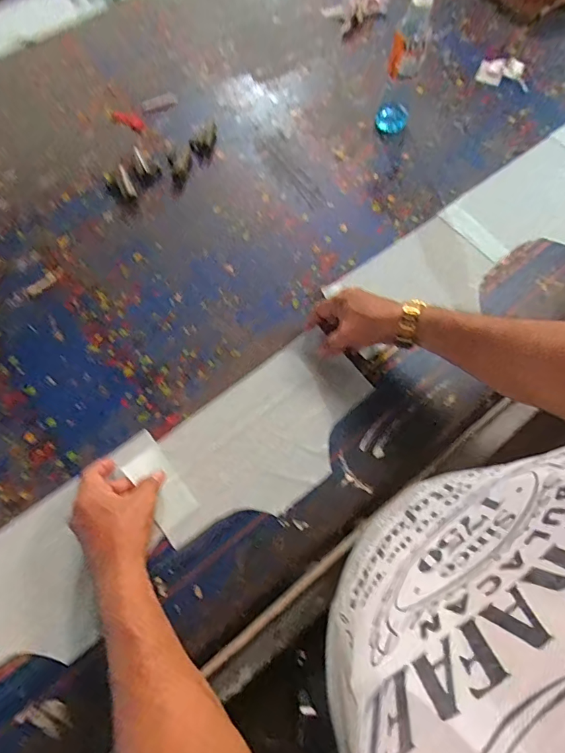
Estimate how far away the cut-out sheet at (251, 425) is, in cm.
54.2
